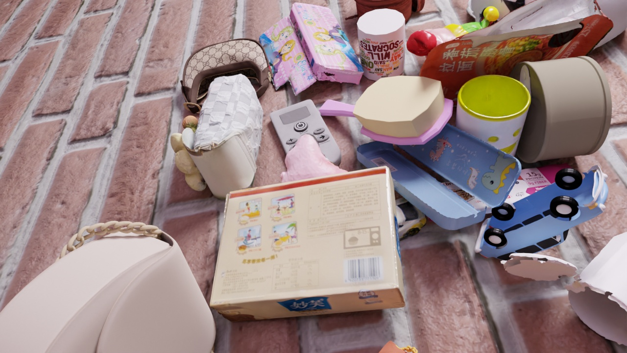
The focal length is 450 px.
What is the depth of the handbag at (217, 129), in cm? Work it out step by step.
Endpoints: (220, 76), (220, 198)
Actual size ≈ 17.7 cm
Size in pixels = 198 - 76 = 122 px
Depth = focal length × actual size / size in pixels = 450 × 17.7 / 122 = 65.3 cm
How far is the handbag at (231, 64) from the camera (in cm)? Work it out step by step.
Endpoints: (181, 85), (269, 63)
Actual size ≈ 15.8 cm
Size in pixels = √((269 - 181)² + (85 - 63)²) = 91 px
Depth = focal length × actual size / size in pixels = 450 × 15.8 / 91 = 78.1 cm
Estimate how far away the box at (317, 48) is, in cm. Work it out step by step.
Endpoints: (264, 50), (354, 50)
Actual size ≈ 16.1 cm
Size in pixels = 354 - 264 = 90 px
Depth = focal length × actual size / size in pixels = 450 × 16.1 / 90 = 80.5 cm
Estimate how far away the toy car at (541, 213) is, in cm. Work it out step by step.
Endpoints: (475, 252), (606, 177)
Actual size ≈ 15.9 cm
Size in pixels = √((606 - 475)² + (252 - 177)²) = 151 px
Depth = focal length × actual size / size in pixels = 450 × 15.9 / 151 = 47.4 cm
